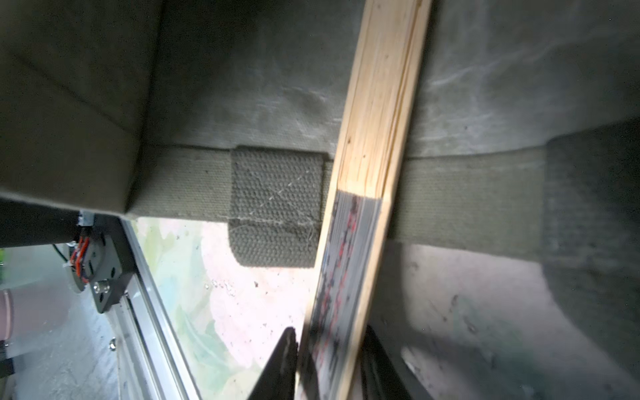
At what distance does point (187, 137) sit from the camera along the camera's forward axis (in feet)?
0.298

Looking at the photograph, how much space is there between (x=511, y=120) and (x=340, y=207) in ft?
0.191

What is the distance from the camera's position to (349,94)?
0.078 meters

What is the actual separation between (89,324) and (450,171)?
1.205ft

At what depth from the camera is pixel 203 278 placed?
0.500 ft

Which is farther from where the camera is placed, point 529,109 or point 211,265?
point 211,265

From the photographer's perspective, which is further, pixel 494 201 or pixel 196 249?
pixel 196 249

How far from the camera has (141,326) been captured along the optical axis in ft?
0.632

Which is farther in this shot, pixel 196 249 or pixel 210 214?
pixel 196 249

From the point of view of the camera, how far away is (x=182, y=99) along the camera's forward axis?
0.304 feet

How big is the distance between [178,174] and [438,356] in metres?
0.118

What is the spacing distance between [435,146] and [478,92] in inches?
0.77

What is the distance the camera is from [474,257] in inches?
3.06

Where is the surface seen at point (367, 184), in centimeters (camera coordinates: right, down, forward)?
(1.5, -0.6, 7.3)

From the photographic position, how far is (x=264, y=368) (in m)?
0.071

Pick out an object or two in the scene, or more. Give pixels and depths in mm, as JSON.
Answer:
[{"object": "strap", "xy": [277, 208], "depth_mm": 86}]

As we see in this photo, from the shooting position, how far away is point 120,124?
0.081 metres

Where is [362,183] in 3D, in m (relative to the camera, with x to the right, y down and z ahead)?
(0.013, -0.007, 0.074)
